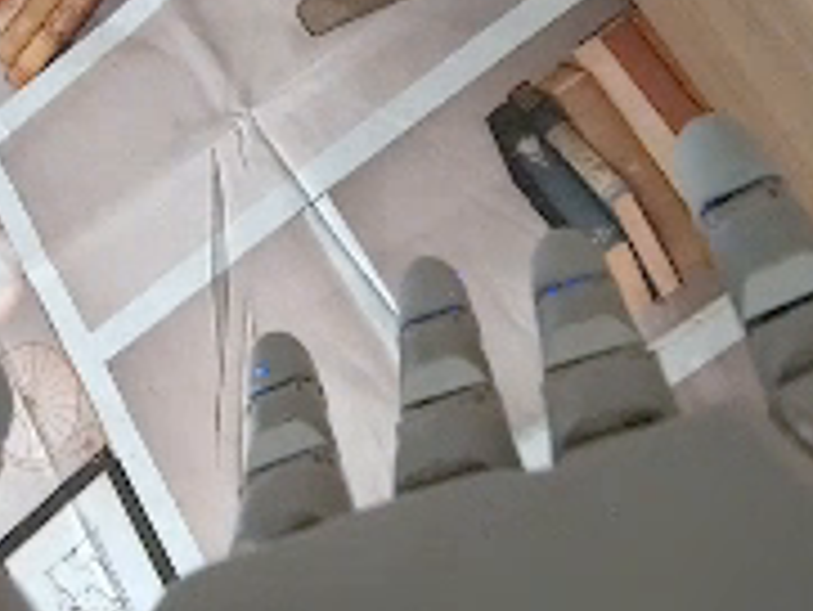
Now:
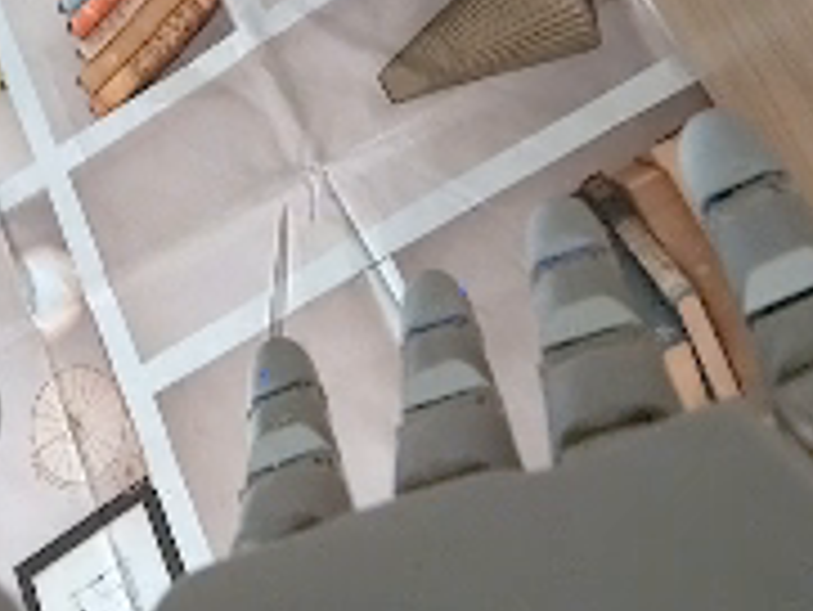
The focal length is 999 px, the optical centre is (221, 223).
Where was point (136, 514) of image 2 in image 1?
[101, 484]
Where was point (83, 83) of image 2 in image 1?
out of view
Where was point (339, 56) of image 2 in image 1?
out of view
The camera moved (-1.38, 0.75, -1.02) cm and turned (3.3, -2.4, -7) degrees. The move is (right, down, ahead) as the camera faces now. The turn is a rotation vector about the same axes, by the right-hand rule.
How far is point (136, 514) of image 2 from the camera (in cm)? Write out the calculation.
Same point in image 1: (101, 484)
Lens distortion: small, but non-square pixels can throw off triangulation
Depth ≈ 56.3 cm
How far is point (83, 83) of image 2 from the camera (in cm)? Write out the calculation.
Same point in image 1: out of view, so can't triangulate
Depth ≈ 65.9 cm
